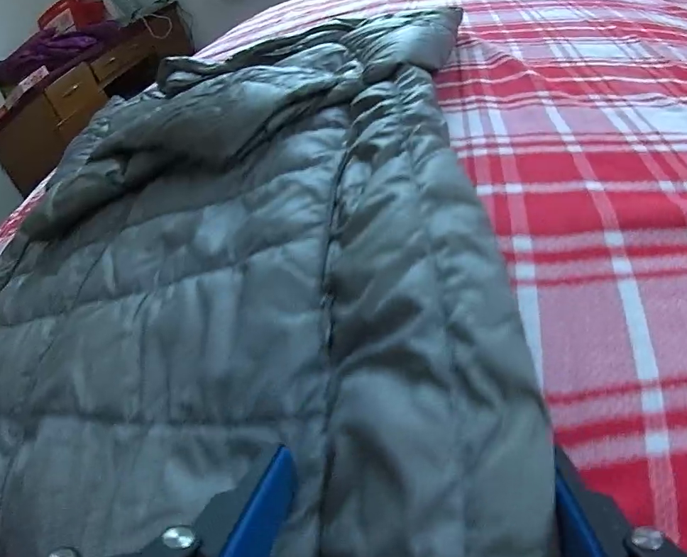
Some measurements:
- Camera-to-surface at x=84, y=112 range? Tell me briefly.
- 151.9 centimeters, roughly.
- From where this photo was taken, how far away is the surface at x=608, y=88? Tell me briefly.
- 23.9 centimeters.
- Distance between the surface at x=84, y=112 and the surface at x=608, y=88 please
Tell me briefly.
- Best guess: 190.8 centimeters.
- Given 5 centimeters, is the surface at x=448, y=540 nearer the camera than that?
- nope
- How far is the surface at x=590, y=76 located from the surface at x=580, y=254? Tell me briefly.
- Looks like 20.6 centimeters.
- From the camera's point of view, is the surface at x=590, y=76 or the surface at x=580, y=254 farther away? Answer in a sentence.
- The surface at x=590, y=76, it's more distant.
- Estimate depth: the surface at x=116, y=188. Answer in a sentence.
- It's roughly 29.3 centimeters from the lens.
